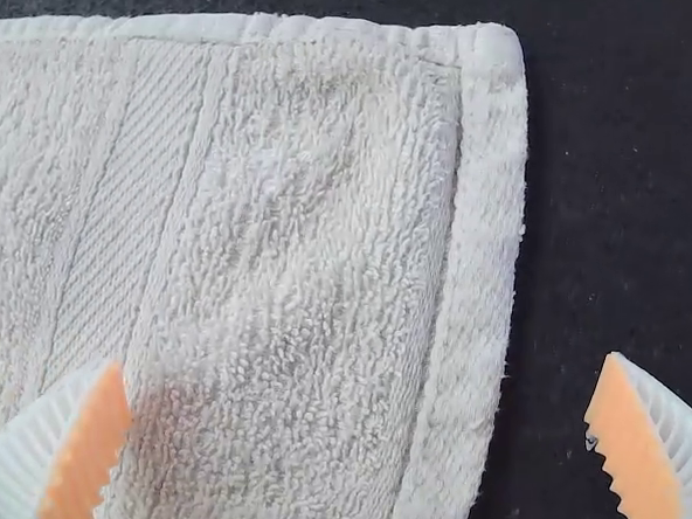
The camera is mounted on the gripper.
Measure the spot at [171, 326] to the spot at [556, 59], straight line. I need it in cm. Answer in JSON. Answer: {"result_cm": 11.2}
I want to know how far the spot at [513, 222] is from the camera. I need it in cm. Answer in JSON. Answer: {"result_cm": 13.5}
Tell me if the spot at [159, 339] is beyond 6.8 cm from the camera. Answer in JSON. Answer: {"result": true}
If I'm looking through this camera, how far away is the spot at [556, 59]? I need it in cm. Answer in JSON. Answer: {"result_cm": 14.7}
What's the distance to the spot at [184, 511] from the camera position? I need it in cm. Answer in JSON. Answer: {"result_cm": 12.3}
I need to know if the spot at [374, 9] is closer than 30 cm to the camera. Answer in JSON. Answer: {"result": true}
